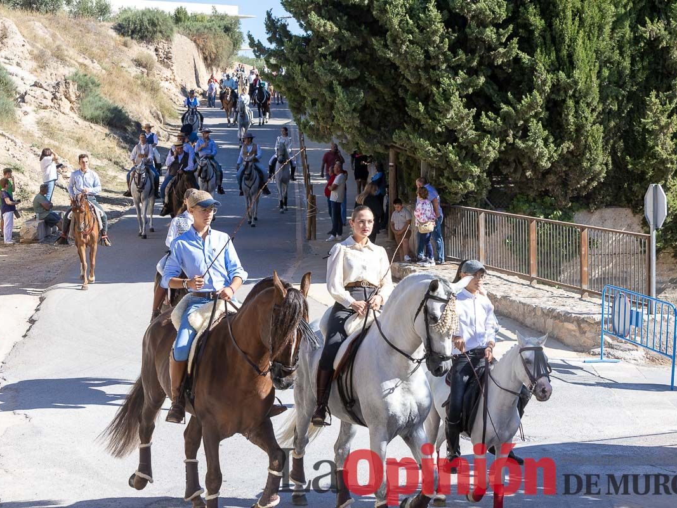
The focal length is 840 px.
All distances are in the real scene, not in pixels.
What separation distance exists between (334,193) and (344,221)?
97.5 inches

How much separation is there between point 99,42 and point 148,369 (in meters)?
49.9

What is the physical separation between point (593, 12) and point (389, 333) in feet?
44.9

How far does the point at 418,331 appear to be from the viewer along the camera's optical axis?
6.74m

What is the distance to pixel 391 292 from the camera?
7.74m

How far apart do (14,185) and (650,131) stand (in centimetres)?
1974

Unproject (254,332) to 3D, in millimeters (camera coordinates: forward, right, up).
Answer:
(6618, -656, -614)

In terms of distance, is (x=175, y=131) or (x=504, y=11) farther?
(x=175, y=131)

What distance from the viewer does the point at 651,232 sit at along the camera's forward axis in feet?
46.2

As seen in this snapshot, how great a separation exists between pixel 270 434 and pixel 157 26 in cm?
5789

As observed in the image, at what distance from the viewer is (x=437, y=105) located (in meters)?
18.0

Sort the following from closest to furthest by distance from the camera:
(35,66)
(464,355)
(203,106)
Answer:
(464,355) → (35,66) → (203,106)

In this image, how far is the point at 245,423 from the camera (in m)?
6.90

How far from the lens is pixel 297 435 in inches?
323

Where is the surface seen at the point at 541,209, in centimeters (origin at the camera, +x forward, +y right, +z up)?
(1977, 476, 105)

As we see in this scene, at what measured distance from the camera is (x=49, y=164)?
80.5ft

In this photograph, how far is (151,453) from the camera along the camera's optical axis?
9357mm

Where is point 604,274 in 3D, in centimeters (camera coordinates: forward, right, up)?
(1587, 502, -38)

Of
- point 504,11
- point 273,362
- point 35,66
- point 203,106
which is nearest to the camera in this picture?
point 273,362

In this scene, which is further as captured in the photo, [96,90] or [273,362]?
[96,90]

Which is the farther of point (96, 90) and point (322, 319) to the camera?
point (96, 90)

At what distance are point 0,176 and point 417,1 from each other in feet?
53.4

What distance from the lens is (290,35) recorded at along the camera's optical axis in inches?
766
